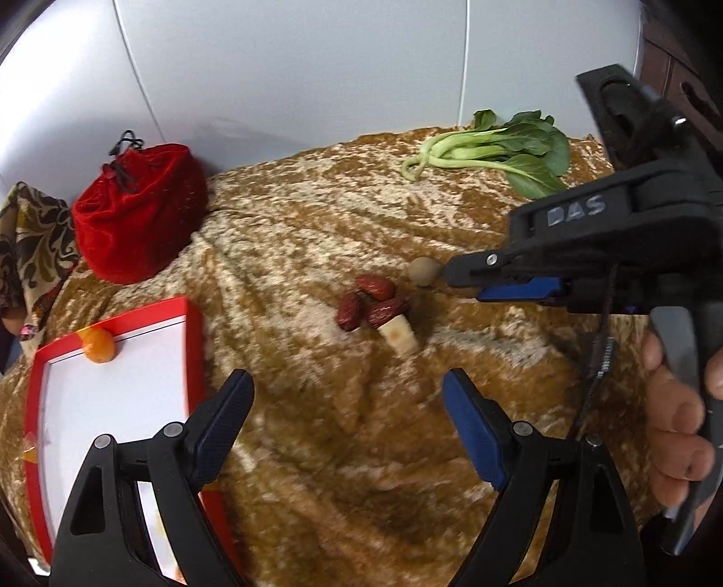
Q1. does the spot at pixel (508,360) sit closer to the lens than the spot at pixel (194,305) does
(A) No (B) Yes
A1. B

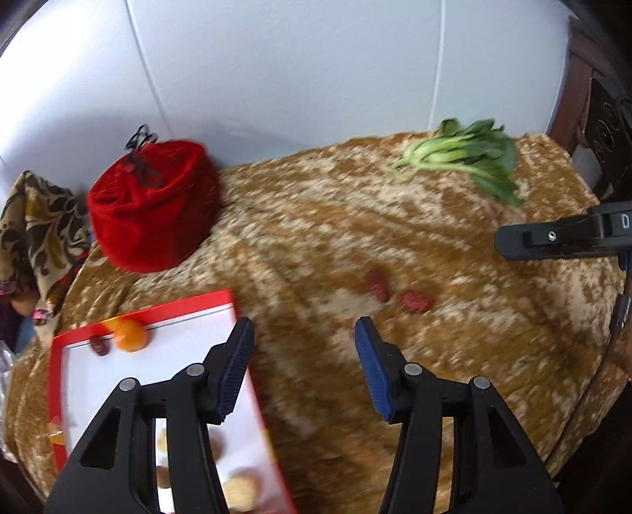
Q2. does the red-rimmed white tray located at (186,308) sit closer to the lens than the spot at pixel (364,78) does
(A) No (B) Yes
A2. B

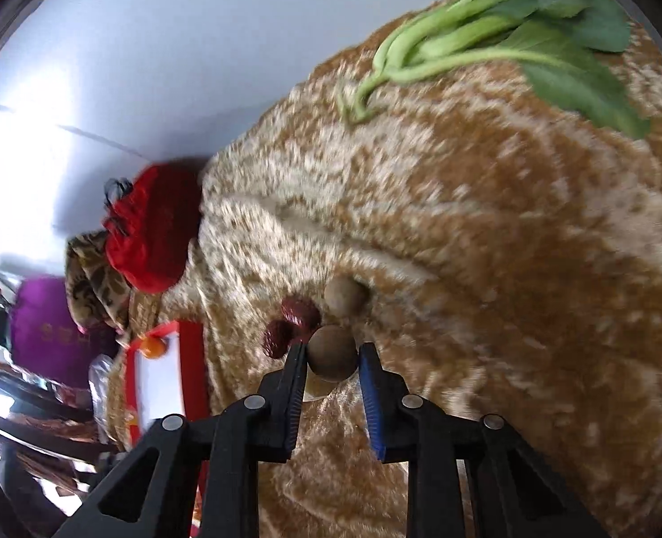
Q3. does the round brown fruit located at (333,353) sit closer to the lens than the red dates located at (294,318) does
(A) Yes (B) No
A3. A

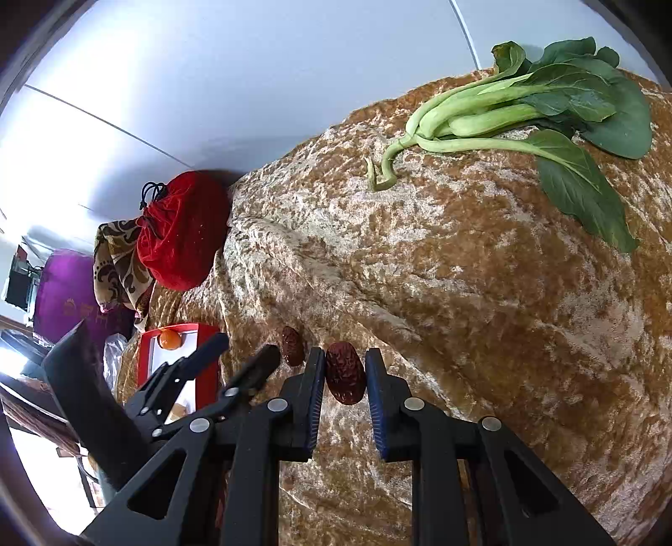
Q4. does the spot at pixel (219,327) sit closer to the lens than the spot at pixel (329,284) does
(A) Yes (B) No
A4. B

